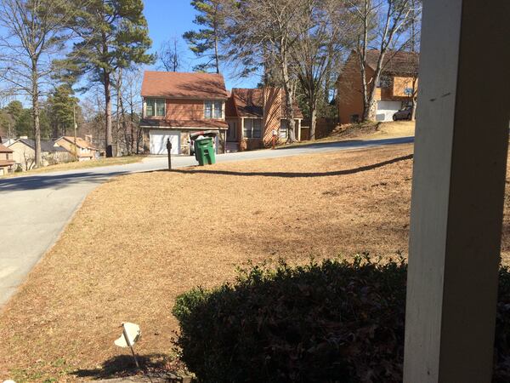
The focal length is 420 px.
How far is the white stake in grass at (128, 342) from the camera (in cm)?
273.8
